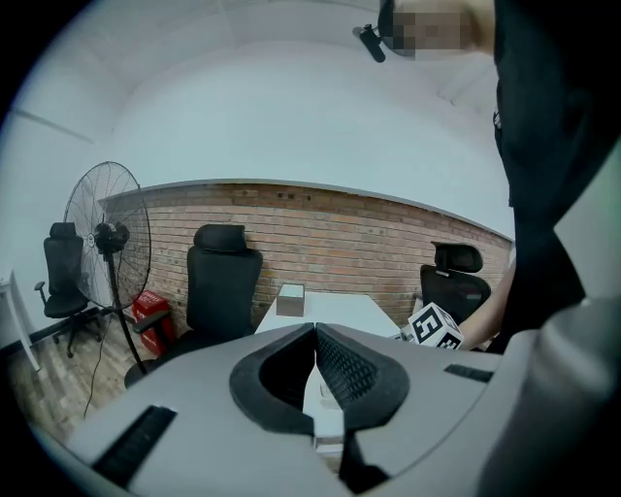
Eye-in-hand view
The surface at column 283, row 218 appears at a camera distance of 94.6 cm.
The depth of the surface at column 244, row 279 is 82.1 cm.
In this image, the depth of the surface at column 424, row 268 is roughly 87.2 cm.
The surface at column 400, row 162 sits 83.3 cm from the camera.
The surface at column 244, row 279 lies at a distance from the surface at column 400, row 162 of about 127.5 cm.
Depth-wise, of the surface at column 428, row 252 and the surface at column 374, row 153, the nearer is the surface at column 374, row 153.
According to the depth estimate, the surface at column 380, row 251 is 100.9 cm from the camera.
